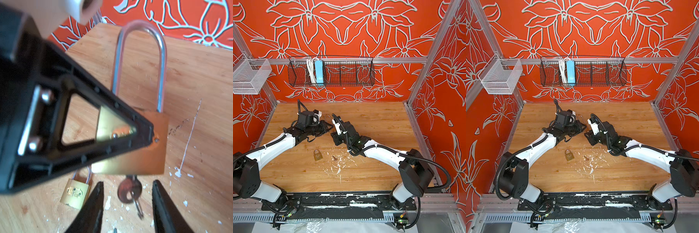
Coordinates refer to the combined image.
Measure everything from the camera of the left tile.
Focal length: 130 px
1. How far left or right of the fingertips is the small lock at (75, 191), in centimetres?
Left by 9.8 centimetres.
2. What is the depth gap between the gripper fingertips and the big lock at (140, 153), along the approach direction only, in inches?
0.5 inches.
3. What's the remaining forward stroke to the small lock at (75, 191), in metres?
0.098 metres.
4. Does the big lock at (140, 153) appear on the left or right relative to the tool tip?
Right.
